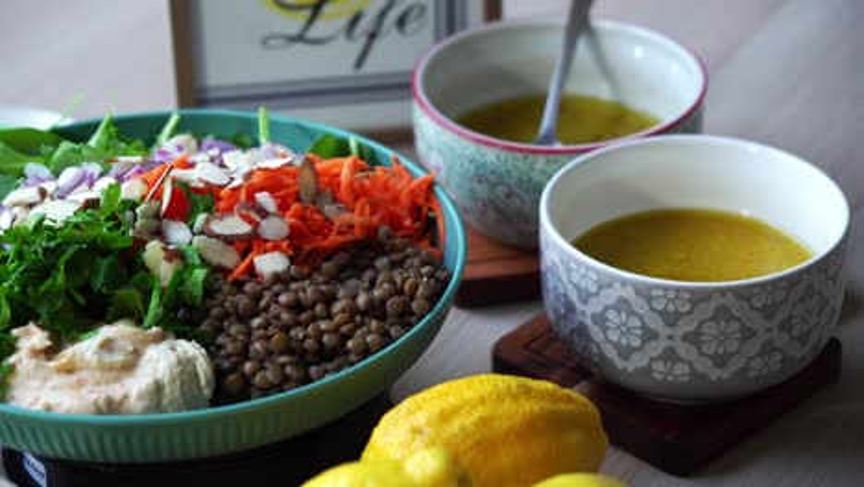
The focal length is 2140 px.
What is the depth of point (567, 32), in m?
0.928
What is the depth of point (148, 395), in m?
0.703
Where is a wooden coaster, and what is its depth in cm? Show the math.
Position in the image: (660, 421)
Edges: (493, 366), (833, 380)
Size in the image = sqrt((833 - 493)^2 + (380 - 366)^2) = 340 px
Physical size: about 12.2 cm
Depth = focal length * physical size / size in the image = 2140 * 12.2 / 340 = 76.8 cm
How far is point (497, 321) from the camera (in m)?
0.848
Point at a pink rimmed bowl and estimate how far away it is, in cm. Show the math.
Position in the image: (527, 71)
Edges: (420, 155), (689, 52)
Size in the image = sqrt((689 - 420)^2 + (155 - 52)^2) = 288 px
Physical size: about 12.4 cm
Depth = focal length * physical size / size in the image = 2140 * 12.4 / 288 = 92.1 cm
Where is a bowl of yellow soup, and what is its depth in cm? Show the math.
Position in the image: (695, 264)
Edges: (543, 253), (842, 275)
Size in the image = sqrt((842 - 543)^2 + (275 - 253)^2) = 300 px
Physical size: about 10.9 cm
Depth = focal length * physical size / size in the image = 2140 * 10.9 / 300 = 77.8 cm
